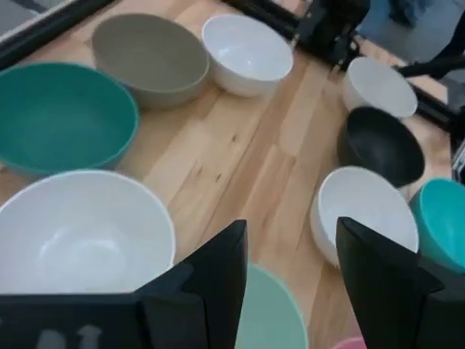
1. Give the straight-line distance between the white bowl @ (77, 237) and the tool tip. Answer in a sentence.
From the end effector fingertips to the white bowl @ (77, 237) it is 11.5in.
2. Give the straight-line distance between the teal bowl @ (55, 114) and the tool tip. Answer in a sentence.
From the end effector fingertips to the teal bowl @ (55, 114) it is 15.1in.
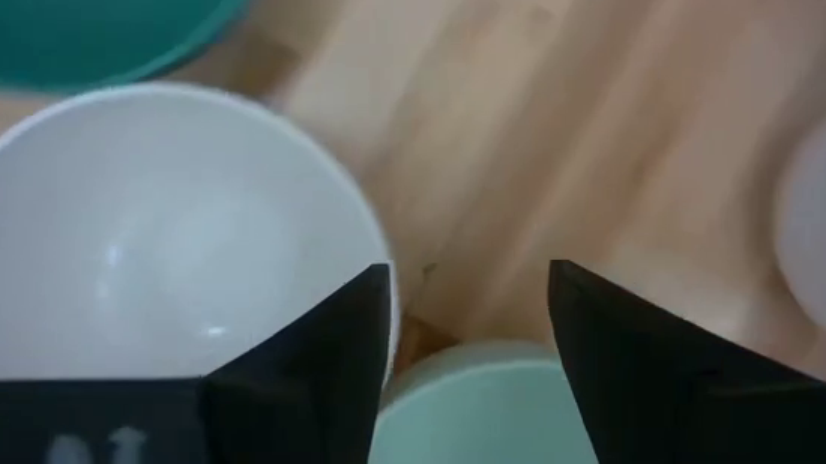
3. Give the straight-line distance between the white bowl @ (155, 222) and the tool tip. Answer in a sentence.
From the end effector fingertips to the white bowl @ (155, 222) it is 6.2in.
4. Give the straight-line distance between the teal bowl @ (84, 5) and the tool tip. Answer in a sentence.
From the end effector fingertips to the teal bowl @ (84, 5) it is 7.6in.
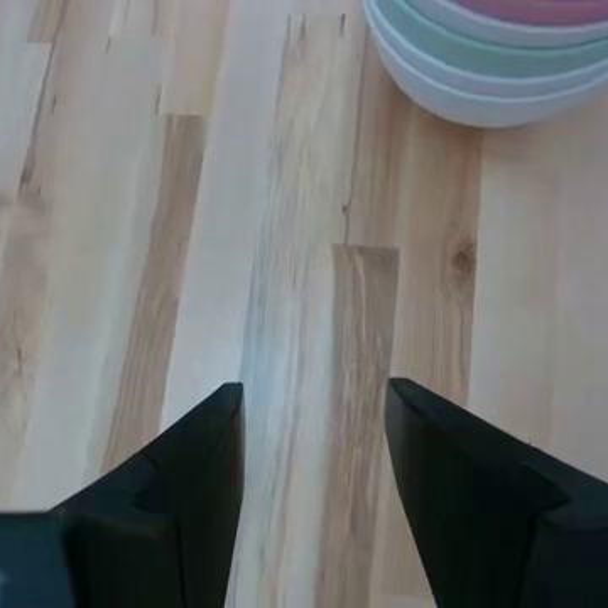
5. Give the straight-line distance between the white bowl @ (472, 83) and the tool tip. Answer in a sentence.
From the end effector fingertips to the white bowl @ (472, 83) it is 8.4in.
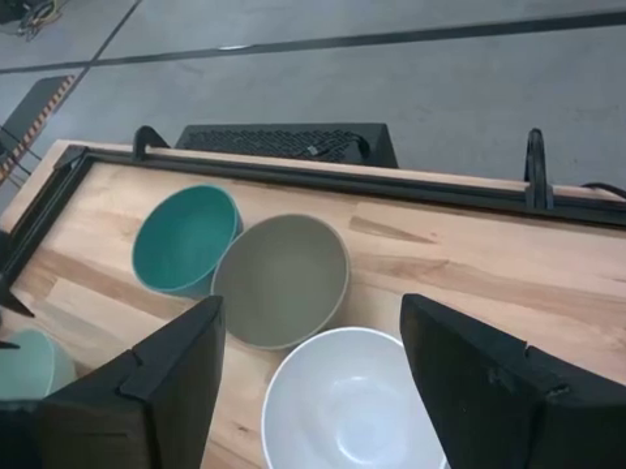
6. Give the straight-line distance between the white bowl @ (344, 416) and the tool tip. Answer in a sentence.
From the end effector fingertips to the white bowl @ (344, 416) it is 12.8in.
